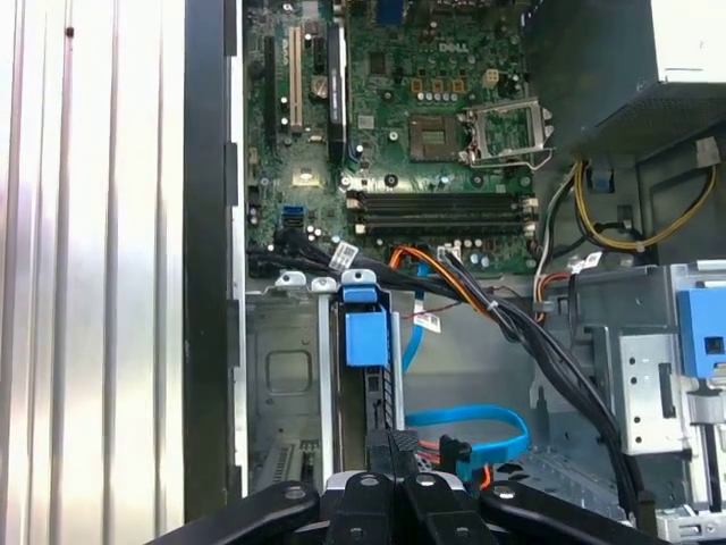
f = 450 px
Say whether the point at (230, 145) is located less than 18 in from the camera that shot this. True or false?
true
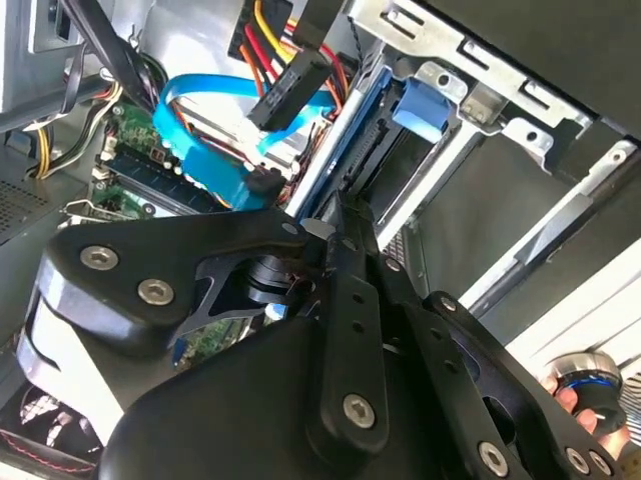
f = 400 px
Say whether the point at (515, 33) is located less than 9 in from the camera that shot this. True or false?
true
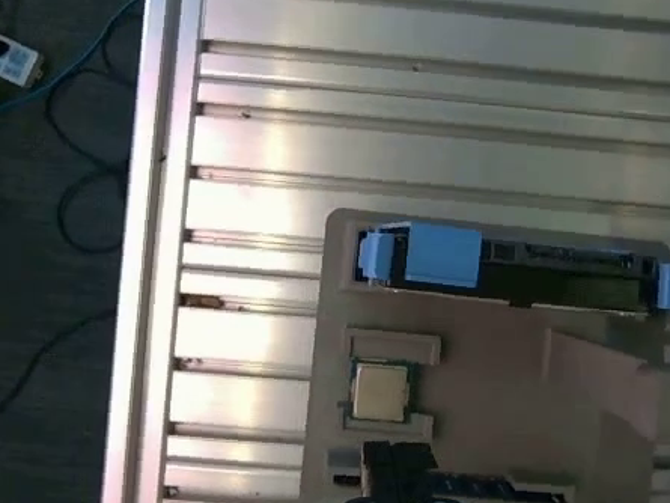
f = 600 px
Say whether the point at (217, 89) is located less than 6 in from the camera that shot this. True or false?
false
